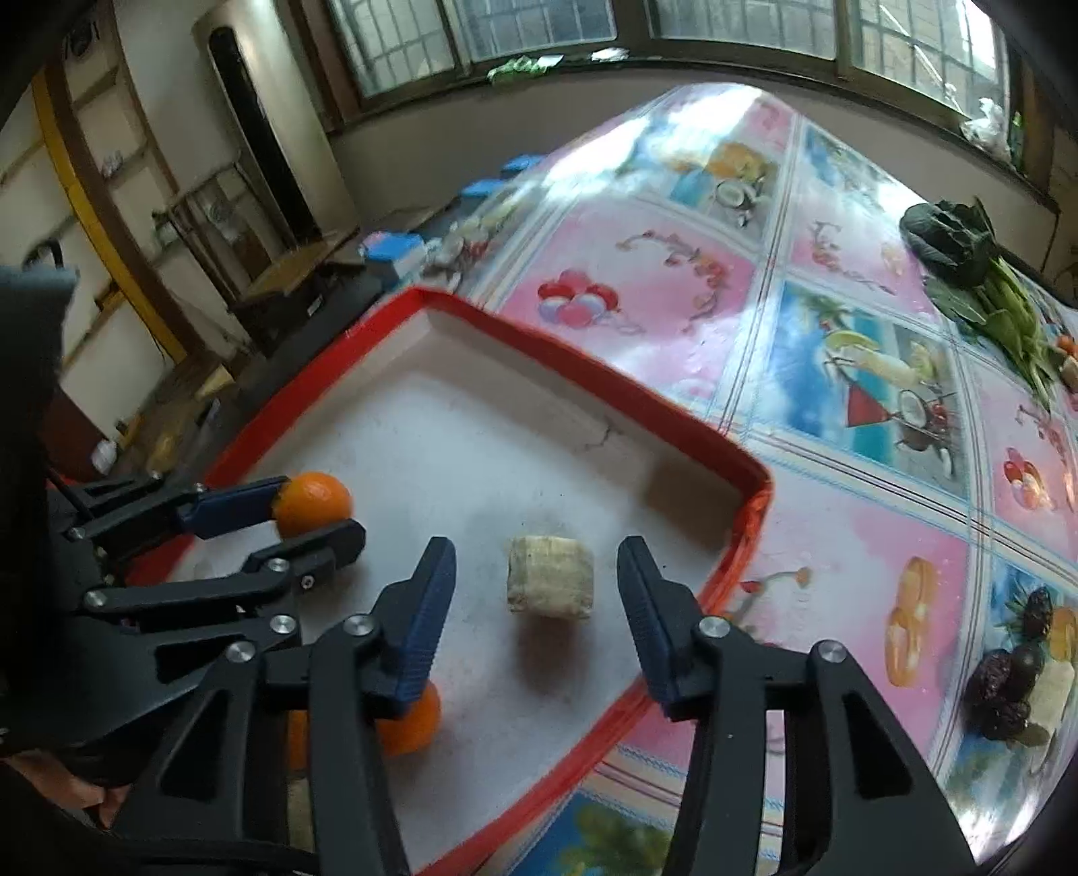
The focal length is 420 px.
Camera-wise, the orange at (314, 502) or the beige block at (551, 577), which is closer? The beige block.
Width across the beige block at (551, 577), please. 2.6 centimeters.
